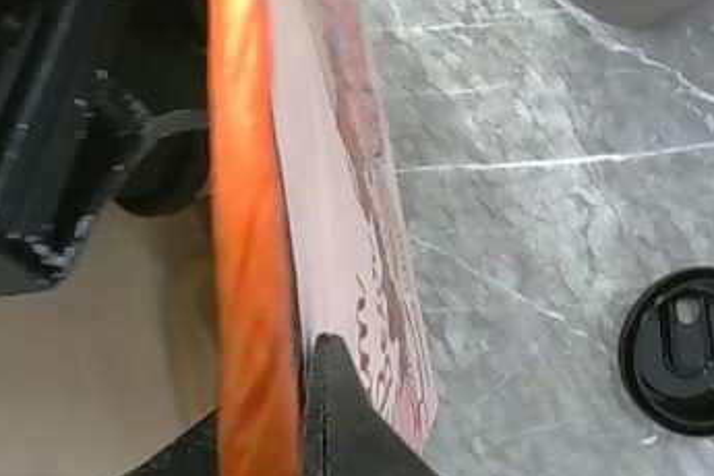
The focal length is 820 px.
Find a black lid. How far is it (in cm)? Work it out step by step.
Pixel: (702, 348)
Edges: (702, 268), (702, 435)
Apparent span = 435 - 268 = 167 px
Actual span ~ 9.0 cm
Distance = focal length * actual span / apparent span = 820 * 9.0 / 167 = 44.2 cm
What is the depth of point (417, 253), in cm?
43.0
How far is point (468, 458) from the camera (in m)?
0.435
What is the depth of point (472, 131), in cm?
43.1
